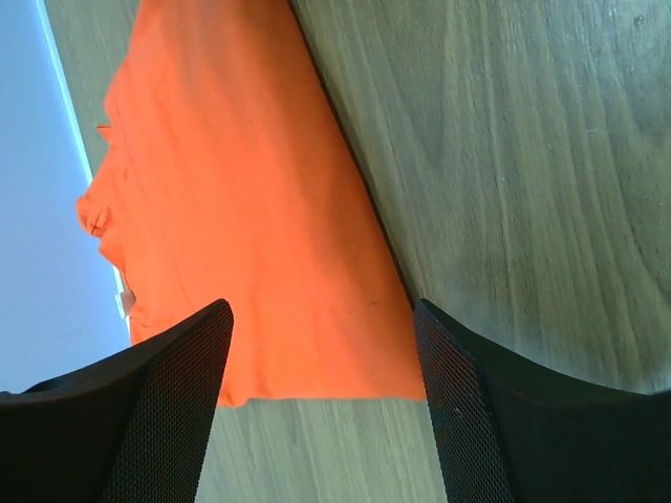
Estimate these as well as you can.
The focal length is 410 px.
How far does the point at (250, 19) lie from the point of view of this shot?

176 millimeters

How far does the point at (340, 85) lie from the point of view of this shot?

175 millimeters

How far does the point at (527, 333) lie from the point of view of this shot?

143 millimeters

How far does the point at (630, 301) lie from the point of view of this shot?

118 millimeters

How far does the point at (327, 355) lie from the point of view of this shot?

203 millimeters

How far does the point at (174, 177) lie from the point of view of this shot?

282 millimeters

